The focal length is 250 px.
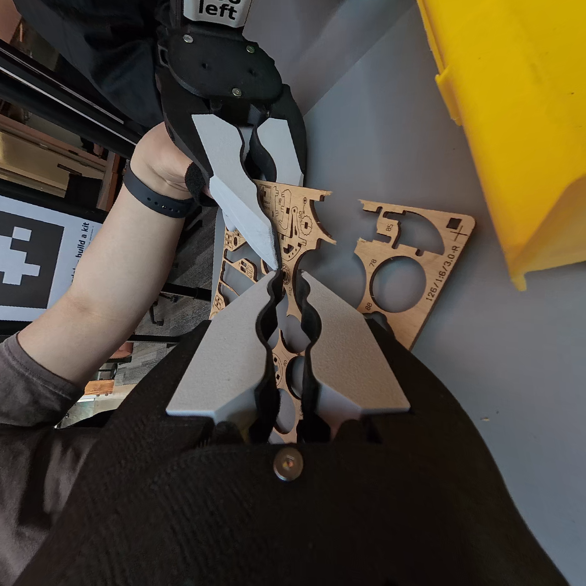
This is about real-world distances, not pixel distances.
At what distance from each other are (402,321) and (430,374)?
3.8 centimetres

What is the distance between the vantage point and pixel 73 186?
2.518m

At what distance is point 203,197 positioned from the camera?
19.6cm

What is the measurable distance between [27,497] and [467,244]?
17.35 inches

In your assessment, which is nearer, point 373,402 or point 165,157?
point 373,402

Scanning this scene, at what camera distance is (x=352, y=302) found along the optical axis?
136mm

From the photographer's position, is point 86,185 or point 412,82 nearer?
point 412,82

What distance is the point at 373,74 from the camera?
0.509 ft

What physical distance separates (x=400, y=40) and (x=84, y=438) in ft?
1.683

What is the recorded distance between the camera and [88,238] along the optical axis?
1.502 ft

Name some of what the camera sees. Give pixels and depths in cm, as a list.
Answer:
- grey table (510, 415): 8.3 cm
- yellow bin (523, 127): 5.3 cm
- thin laser-cut wooden sheet (296, 218): 13.7 cm

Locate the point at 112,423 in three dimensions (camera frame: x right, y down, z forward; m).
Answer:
(-0.045, 0.032, 0.061)

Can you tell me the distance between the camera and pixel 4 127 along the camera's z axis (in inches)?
153.70

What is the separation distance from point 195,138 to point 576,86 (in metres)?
0.166

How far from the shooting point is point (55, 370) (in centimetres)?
30.6

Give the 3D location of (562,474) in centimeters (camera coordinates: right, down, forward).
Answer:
(8.0, 5.4, 7.3)

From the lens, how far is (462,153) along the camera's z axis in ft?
0.358

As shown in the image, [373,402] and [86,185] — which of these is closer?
[373,402]
